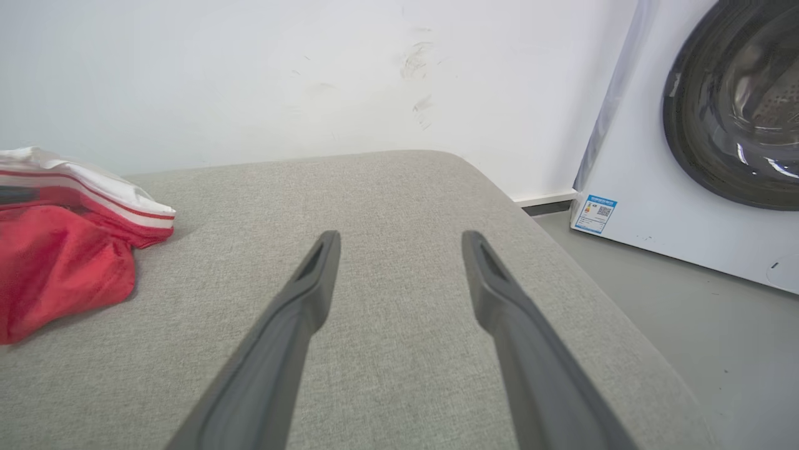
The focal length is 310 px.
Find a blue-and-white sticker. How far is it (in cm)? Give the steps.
Pixel: (597, 208)
Opposite edges: (587, 230), (603, 198)
Apparent span = sqrt((603 - 587)^2 + (230 - 198)^2) = 36 px
Actual span: about 10.0 cm
Distance from the camera = focal length * actual span / apparent span = 310 * 10.0 / 36 = 86.1 cm
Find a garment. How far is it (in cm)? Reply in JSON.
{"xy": [107, 227], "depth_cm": 25.8}
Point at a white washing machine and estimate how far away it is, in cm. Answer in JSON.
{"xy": [686, 185], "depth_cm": 69.9}
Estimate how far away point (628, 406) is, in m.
0.19
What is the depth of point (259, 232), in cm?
30.7
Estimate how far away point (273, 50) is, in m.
0.57
